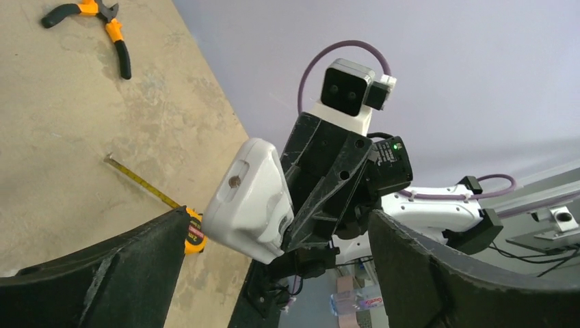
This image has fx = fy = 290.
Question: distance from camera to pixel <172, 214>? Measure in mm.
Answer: 128 millimetres

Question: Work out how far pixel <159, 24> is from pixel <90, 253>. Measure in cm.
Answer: 56.6 centimetres

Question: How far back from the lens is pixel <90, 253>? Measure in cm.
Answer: 8.6 centimetres

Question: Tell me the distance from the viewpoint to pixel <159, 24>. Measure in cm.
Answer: 53.6 centimetres

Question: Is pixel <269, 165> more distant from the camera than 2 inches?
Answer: yes

